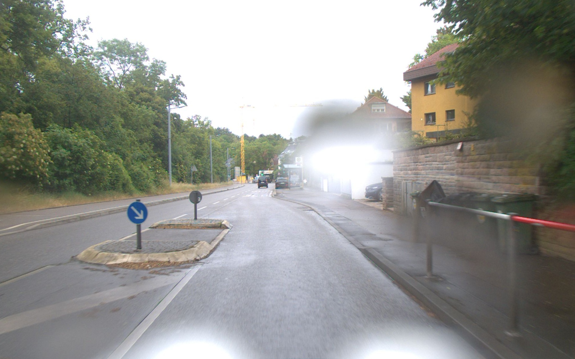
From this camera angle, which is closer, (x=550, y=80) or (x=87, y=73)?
(x=550, y=80)

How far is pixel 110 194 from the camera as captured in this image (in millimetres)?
32070

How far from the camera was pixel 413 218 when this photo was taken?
56.1 feet

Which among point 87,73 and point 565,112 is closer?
point 565,112

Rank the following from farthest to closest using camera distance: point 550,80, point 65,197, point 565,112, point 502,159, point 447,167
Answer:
point 65,197
point 447,167
point 502,159
point 550,80
point 565,112

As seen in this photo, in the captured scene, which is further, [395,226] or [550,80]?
[395,226]

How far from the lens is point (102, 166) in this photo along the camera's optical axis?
98.8 feet

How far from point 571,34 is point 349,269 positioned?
186 inches

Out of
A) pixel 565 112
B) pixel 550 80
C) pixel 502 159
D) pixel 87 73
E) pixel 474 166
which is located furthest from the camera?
pixel 87 73

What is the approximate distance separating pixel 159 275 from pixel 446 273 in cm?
430

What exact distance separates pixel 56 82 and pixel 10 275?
1694 inches

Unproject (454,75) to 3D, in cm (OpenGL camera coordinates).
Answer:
(392, 233, -1153)

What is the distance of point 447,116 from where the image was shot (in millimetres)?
41815

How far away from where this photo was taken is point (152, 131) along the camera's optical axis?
195 feet

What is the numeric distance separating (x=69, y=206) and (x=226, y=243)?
49.1ft

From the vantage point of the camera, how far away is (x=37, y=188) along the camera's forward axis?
84.1 feet

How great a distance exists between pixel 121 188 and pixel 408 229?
82.9 feet

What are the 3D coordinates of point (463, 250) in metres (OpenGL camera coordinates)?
(3.44, -1.31, -9.59)

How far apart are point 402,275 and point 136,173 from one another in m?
34.7

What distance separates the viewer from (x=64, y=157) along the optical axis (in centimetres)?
2756

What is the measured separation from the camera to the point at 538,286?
6.30 metres

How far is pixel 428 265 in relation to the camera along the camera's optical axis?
776cm

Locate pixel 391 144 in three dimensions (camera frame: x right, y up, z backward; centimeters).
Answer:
(659, 213, -3109)
